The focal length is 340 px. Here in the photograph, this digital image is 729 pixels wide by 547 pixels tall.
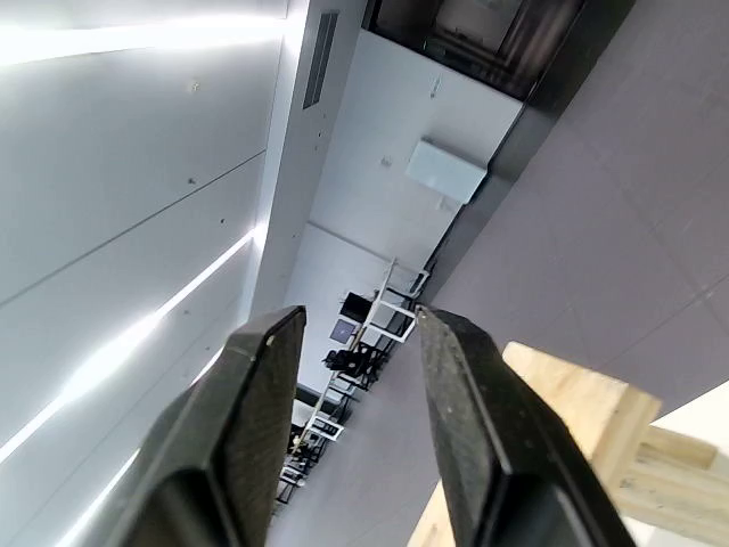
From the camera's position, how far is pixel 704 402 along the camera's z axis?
34.9 cm

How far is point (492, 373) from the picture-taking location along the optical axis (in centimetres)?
6.5

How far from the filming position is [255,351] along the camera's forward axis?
6.9cm

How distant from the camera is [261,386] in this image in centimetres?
6.9

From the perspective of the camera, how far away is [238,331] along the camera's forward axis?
76mm

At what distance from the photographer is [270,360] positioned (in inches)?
2.86

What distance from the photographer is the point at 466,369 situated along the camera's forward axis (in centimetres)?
6.6

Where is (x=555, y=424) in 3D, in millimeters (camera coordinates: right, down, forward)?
(33, 22, 59)

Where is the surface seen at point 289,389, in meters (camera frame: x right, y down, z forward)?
(-0.018, 0.023, 0.085)

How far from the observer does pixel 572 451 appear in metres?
0.055

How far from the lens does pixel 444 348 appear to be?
75mm

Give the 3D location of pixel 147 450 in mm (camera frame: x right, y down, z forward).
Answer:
(-36, 26, 58)
